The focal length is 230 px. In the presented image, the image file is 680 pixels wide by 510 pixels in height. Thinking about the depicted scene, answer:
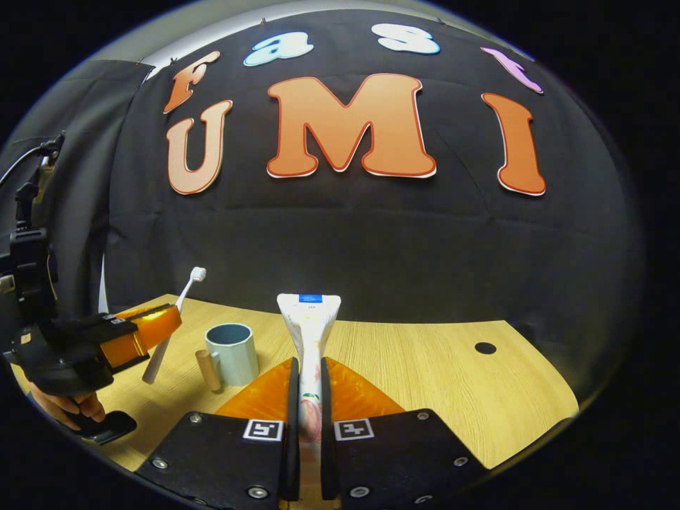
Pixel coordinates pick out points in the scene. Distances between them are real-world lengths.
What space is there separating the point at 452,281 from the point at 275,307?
0.43 meters

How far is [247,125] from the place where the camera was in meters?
0.42

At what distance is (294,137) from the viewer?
415 millimetres

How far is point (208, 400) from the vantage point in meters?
0.22

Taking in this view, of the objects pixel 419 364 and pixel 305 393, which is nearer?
pixel 305 393

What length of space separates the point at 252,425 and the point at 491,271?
52.9 centimetres

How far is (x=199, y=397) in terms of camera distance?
220 millimetres

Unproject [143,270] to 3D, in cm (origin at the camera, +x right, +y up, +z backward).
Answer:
(-66.7, -5.4, -56.0)

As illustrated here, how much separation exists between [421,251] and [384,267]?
0.283 ft

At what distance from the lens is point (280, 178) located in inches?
17.69

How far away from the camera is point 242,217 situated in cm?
49.3

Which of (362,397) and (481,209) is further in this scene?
(481,209)

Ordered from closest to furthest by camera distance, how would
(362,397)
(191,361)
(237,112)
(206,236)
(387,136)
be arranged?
(362,397), (191,361), (387,136), (237,112), (206,236)

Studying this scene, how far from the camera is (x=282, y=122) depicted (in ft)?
1.34

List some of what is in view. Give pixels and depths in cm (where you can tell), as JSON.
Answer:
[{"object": "white toothpaste tube", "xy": [309, 320]}, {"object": "toothbrush", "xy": [185, 294]}, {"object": "wooden handle", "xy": [207, 368], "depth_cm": 22.5}, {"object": "pale blue-green cup", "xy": [233, 353], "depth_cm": 25.2}]

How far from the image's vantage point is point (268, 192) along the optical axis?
0.46 meters

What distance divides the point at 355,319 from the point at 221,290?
1.229 feet

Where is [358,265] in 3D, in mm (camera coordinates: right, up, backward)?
(40, -26, -479)
